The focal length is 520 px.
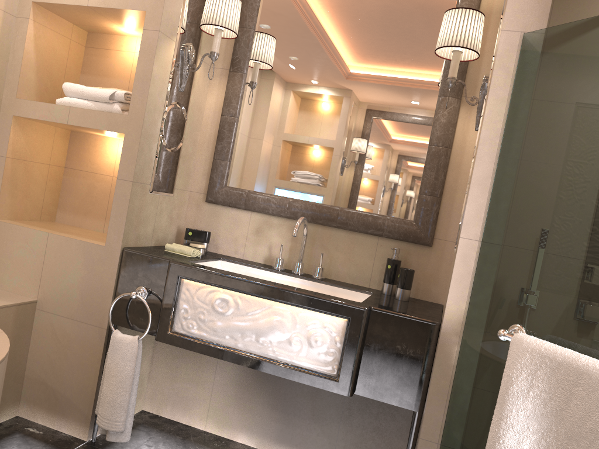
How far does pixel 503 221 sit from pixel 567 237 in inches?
21.3

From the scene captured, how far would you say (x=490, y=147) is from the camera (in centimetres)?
156

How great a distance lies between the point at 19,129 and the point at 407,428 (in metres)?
2.23

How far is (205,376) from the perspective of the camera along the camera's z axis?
2536 mm

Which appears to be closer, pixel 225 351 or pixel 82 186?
pixel 225 351

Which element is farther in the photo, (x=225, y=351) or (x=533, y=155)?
(x=533, y=155)

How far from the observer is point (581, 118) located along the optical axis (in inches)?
151

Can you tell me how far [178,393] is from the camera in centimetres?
258

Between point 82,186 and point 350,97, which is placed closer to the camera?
point 350,97

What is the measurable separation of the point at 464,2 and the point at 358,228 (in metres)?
1.09

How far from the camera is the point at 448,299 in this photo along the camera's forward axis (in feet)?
5.20

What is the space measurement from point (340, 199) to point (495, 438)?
1346 mm

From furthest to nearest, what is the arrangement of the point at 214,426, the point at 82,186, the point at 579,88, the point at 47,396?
the point at 579,88
the point at 82,186
the point at 214,426
the point at 47,396

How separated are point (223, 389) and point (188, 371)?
200 mm

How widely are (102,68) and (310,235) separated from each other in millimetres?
1392

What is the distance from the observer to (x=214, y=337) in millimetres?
2045

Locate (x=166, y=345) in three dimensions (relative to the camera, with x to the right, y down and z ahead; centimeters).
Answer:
(-67, 61, 260)

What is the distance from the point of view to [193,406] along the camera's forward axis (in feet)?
8.37

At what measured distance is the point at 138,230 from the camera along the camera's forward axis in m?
2.29

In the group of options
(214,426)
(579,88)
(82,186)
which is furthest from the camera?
(579,88)

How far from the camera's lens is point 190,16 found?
7.73 ft

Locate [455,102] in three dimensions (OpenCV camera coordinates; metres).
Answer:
(0.68, -0.53, 2.27)

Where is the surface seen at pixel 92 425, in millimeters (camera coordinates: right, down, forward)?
(-897, 872, 2245)
